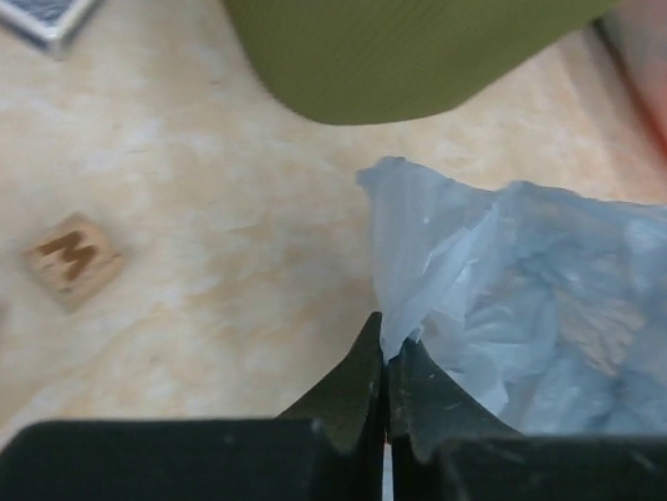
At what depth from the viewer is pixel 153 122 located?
30.6cm

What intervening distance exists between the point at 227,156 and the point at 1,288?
0.425 feet

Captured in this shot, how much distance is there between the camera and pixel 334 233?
1.102ft

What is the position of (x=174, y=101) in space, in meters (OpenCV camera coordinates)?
(-0.089, -0.084, 0.315)

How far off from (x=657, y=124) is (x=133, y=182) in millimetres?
506

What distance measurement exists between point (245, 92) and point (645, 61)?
39.0cm

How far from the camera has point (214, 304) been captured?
0.292 m

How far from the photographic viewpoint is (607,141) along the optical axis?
0.501 m

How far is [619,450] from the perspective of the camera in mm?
31

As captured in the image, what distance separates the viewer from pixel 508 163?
1.398 ft

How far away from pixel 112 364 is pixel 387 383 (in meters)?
0.203

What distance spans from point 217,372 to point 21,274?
9.9 centimetres

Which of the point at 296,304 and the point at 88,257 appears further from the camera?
the point at 296,304

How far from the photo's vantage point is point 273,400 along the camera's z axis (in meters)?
0.291

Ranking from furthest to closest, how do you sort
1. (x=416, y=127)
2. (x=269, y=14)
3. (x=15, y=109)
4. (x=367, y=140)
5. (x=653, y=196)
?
(x=653, y=196), (x=416, y=127), (x=367, y=140), (x=269, y=14), (x=15, y=109)

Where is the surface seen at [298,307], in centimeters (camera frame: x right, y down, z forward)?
(-1.9, 3.2, 31.1)

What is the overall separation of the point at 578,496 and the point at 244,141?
1.032 ft

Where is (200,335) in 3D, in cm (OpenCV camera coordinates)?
(-6.7, 4.4, 28.4)

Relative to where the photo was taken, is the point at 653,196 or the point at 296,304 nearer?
the point at 296,304

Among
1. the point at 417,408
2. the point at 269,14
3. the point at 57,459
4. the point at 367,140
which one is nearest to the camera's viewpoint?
the point at 57,459

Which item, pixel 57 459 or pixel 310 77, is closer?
pixel 57 459

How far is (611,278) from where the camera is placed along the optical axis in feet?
0.669

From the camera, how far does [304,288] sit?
12.48 inches
